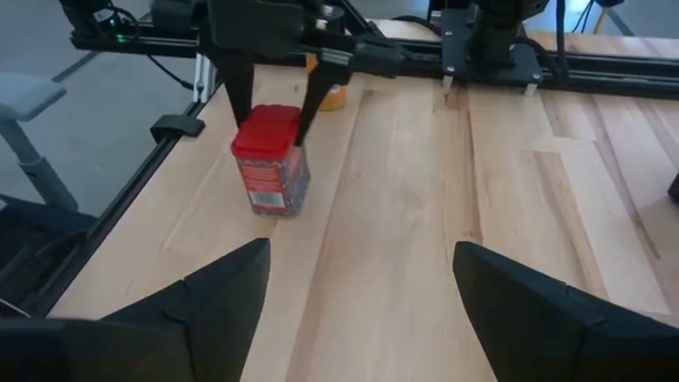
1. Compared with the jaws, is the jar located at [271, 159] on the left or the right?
left
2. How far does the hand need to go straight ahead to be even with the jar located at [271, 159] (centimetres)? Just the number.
16.2
